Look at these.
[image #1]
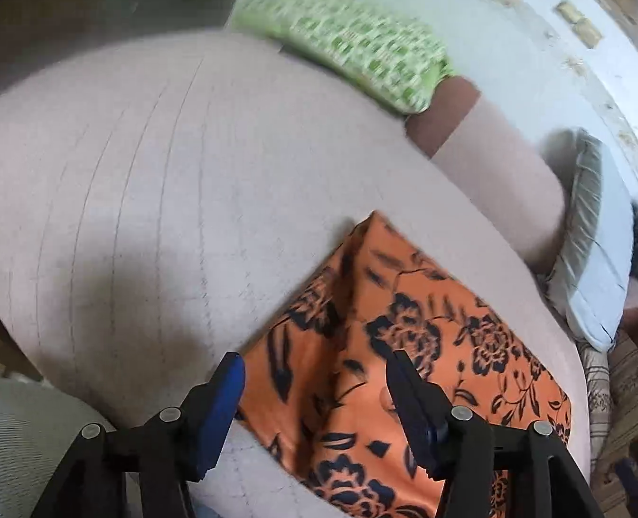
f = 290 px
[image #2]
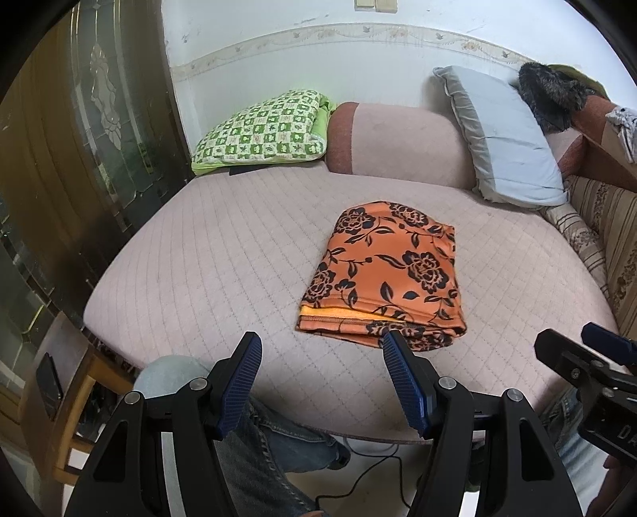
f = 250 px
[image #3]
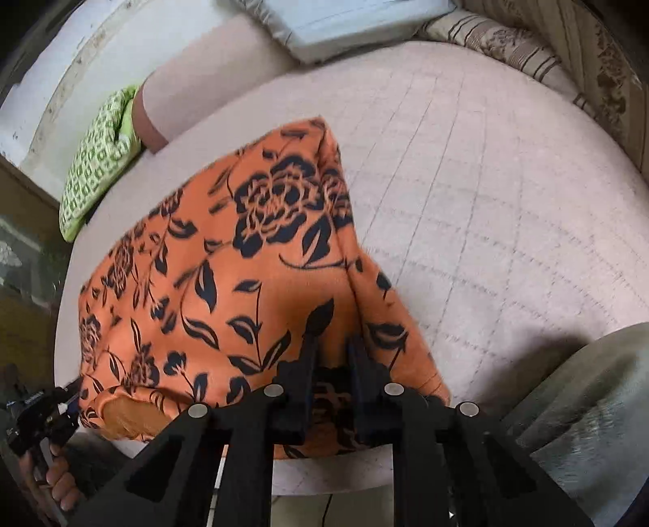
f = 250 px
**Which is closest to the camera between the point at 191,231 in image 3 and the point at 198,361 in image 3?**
The point at 198,361 in image 3 is the nearer one.

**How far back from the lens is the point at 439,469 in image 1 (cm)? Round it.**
That's 6 cm.

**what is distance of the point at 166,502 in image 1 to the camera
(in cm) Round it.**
The point at 166,502 in image 1 sits about 4 cm away.

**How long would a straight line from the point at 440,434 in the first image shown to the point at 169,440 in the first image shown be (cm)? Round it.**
Roughly 8 cm in a straight line.

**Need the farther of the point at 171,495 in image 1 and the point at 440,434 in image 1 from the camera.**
The point at 440,434 in image 1 lies farther out.

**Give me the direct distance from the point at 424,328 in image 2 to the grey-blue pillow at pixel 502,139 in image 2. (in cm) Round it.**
Straight line: 77 cm.

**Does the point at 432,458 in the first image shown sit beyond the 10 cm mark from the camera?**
no

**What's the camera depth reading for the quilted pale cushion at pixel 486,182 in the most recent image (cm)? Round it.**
About 17 cm.

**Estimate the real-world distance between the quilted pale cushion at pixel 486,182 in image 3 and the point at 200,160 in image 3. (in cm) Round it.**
It comes to 40 cm.

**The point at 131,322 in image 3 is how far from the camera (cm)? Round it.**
Looks like 17 cm.

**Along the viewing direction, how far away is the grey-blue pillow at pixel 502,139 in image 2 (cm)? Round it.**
Maybe 60 cm.

